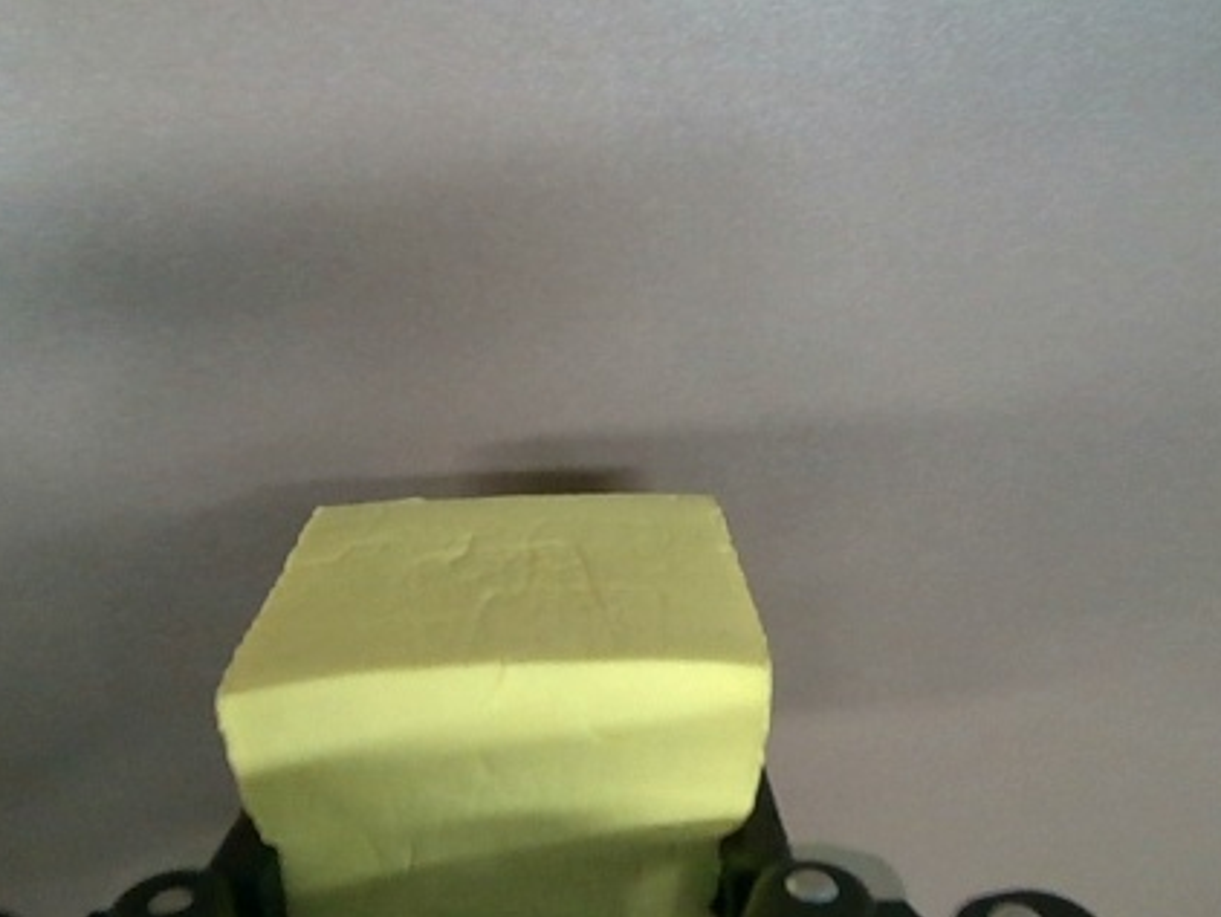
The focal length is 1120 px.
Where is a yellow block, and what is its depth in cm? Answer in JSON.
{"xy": [493, 701], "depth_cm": 12.3}
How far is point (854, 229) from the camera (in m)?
0.196
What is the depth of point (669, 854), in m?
0.128
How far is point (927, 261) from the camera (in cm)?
19.8
